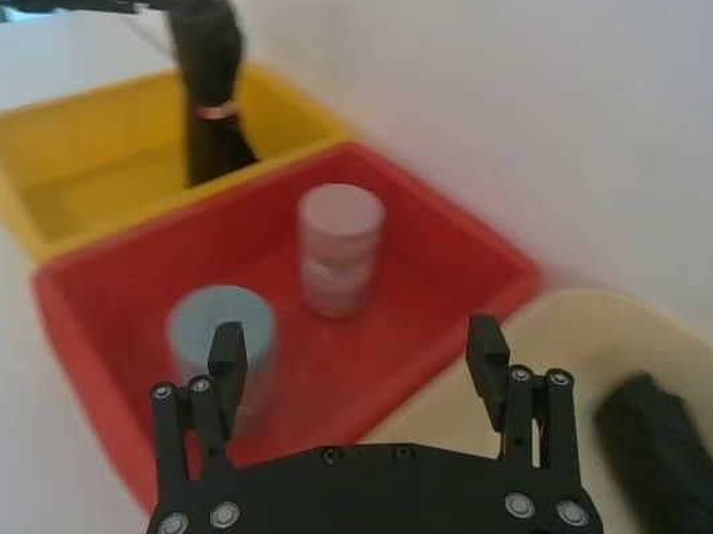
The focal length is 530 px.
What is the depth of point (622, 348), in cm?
29.9
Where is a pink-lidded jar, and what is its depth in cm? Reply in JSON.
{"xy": [340, 213], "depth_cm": 31.6}
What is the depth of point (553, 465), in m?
0.123
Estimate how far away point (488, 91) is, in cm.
32.1
